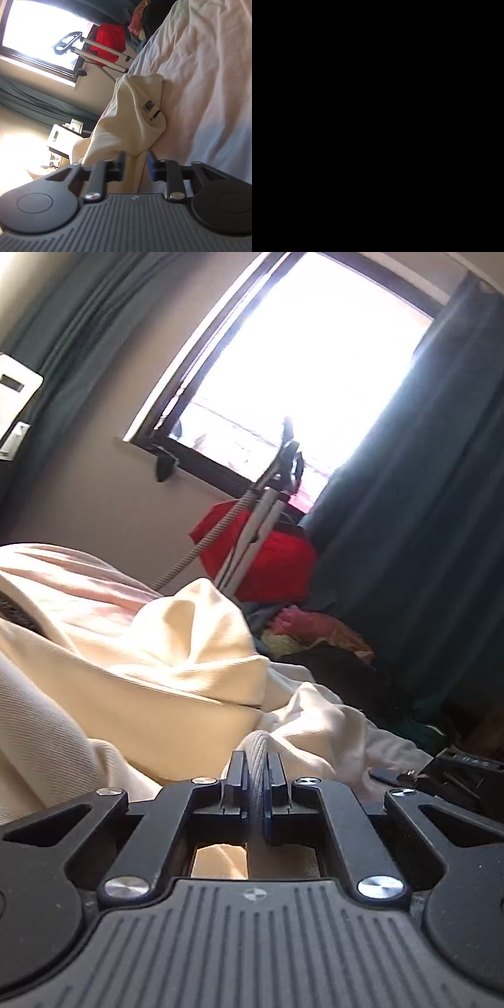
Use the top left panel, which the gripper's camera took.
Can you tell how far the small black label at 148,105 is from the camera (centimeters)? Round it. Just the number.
20
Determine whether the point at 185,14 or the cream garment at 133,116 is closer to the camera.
cream garment at 133,116
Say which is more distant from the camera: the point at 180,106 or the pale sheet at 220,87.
point at 180,106
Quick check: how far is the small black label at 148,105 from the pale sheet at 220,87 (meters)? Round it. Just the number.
0.10
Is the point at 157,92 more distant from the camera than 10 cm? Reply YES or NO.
YES.
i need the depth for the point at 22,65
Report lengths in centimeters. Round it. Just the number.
136
